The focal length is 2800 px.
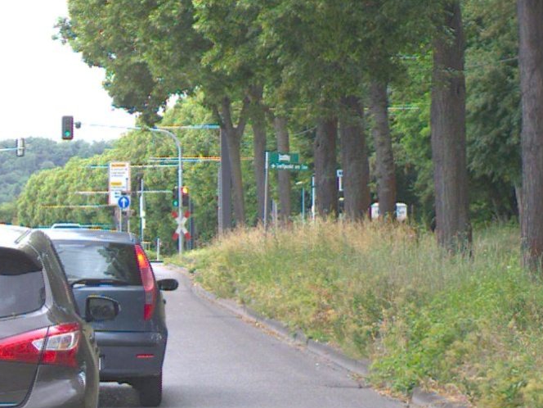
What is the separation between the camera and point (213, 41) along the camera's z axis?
5917 cm

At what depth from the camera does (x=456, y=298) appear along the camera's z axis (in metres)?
28.9

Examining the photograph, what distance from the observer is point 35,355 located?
13230 mm

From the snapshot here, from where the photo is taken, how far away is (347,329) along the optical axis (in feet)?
116

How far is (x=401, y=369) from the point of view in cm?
2773

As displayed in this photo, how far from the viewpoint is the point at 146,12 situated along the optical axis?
60190 millimetres

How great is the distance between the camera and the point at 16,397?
13.1 meters
